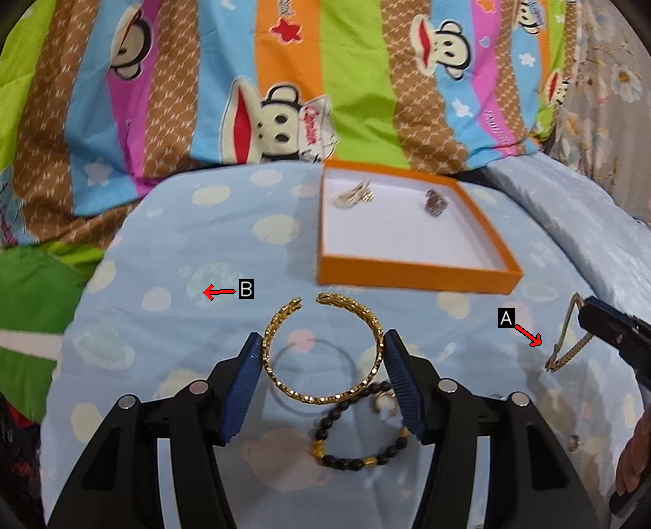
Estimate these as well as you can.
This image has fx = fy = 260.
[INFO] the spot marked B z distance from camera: 7.9 inches
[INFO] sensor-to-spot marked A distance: 7.4 inches
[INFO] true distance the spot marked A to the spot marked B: 12.5 inches
